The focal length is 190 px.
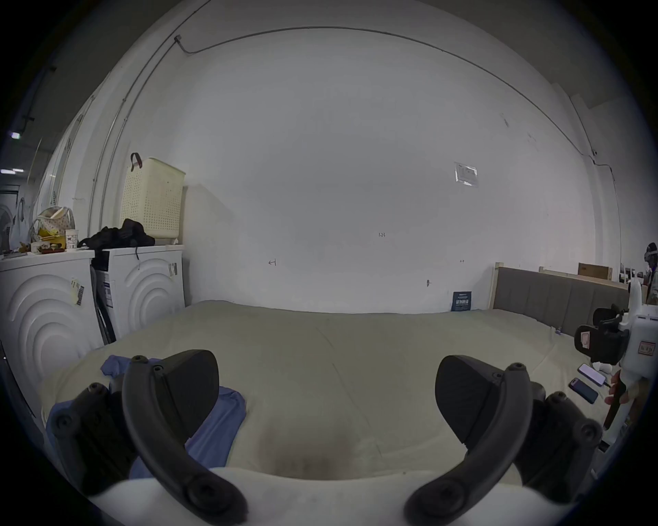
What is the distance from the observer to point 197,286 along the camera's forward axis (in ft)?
3.76

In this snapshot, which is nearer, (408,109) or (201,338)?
(201,338)

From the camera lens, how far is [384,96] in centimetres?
103.2

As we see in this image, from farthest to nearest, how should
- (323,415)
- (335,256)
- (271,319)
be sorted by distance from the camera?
1. (335,256)
2. (271,319)
3. (323,415)

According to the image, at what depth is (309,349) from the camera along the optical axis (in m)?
0.65

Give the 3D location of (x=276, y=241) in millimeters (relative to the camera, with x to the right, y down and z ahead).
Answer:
(-318, -133, 1125)

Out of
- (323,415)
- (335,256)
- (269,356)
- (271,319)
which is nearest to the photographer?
(323,415)

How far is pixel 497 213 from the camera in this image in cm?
110.2

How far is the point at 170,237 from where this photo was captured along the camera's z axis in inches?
37.52

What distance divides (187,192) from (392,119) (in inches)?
60.10

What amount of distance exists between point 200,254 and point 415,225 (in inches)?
55.68

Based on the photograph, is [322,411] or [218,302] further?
[218,302]

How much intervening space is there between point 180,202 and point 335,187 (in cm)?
104.1

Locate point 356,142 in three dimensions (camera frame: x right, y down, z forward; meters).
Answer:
(0.171, -0.766, 1.071)

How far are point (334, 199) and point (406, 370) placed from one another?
3.100 feet

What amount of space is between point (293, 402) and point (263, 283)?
33.71 inches

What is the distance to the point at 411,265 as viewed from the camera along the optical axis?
1.14 meters

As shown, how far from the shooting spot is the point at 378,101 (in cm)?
103.7

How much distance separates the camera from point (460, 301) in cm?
115.5

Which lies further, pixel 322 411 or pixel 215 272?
pixel 215 272

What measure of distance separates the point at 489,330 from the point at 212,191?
183.0 cm

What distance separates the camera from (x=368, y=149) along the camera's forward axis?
107.5cm

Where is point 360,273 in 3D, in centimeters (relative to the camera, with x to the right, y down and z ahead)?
(18.2, 5.4, 113.8)
